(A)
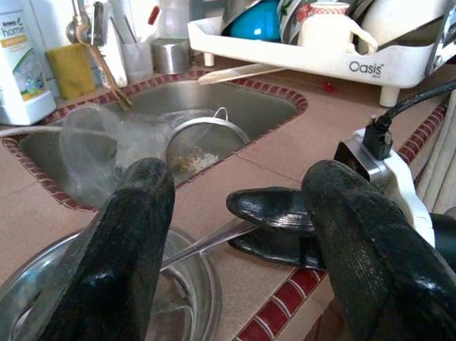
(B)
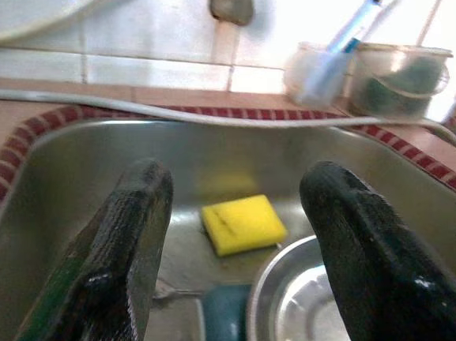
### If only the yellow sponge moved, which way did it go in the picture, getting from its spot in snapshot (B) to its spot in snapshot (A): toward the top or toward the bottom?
Toward the top

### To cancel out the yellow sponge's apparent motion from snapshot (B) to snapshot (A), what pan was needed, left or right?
Left

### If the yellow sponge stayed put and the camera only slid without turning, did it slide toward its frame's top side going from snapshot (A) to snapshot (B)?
Yes

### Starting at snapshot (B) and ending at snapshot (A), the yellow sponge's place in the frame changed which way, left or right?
Left

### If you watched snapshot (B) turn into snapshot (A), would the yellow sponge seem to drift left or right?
Left

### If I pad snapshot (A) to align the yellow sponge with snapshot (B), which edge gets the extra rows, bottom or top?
Top

